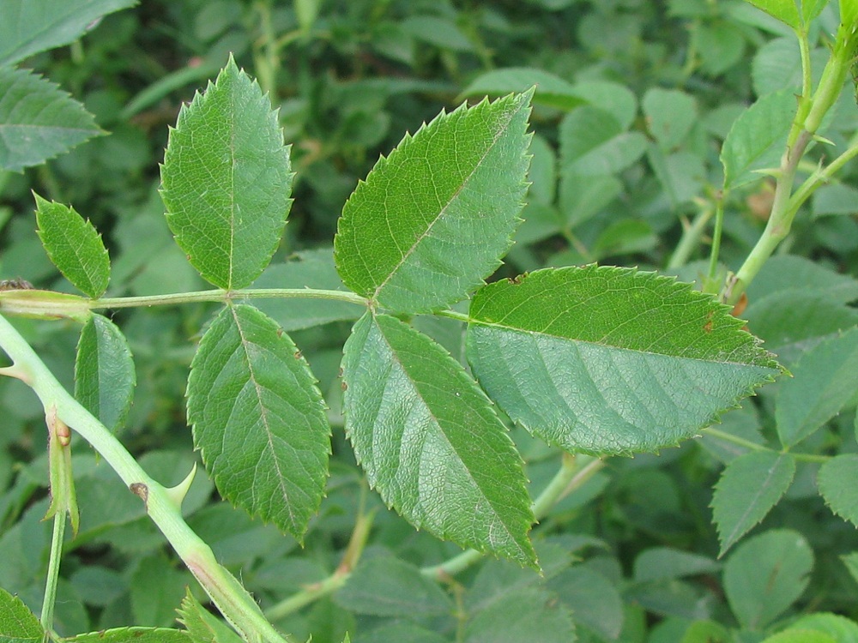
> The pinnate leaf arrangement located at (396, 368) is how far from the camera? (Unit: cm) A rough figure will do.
roughly 15 cm
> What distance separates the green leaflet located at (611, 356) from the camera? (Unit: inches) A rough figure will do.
roughly 6 in
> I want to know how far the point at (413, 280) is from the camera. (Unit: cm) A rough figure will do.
roughly 16 cm
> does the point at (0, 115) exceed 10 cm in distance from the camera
yes
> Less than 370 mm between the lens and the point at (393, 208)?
yes
